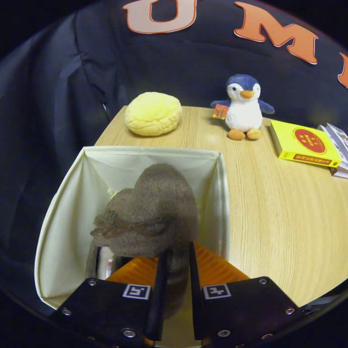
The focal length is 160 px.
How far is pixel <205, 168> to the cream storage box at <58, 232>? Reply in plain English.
I'd say 0.224 m.
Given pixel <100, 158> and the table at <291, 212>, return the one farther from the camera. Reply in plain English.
The table at <291, 212> is more distant.
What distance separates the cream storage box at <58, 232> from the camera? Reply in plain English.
0.155 m or so.
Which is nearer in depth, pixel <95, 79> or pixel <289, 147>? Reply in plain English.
That's pixel <289, 147>.
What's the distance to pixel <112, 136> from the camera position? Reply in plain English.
Depth: 0.480 m.
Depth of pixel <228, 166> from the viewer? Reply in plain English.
About 0.387 m from the camera.
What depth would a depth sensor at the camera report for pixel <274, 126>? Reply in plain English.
It's about 0.440 m away.
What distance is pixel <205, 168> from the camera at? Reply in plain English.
Maybe 0.207 m.
